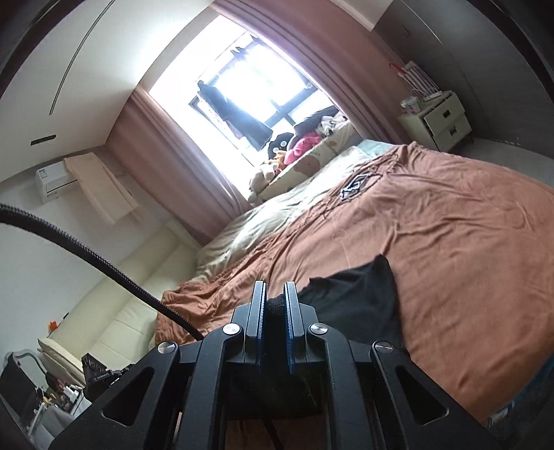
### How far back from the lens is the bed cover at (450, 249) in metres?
approximately 0.29 m

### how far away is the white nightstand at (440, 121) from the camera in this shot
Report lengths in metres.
approximately 1.02 m

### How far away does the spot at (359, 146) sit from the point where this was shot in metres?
approximately 1.48 m

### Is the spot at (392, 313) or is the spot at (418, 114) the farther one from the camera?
the spot at (418, 114)

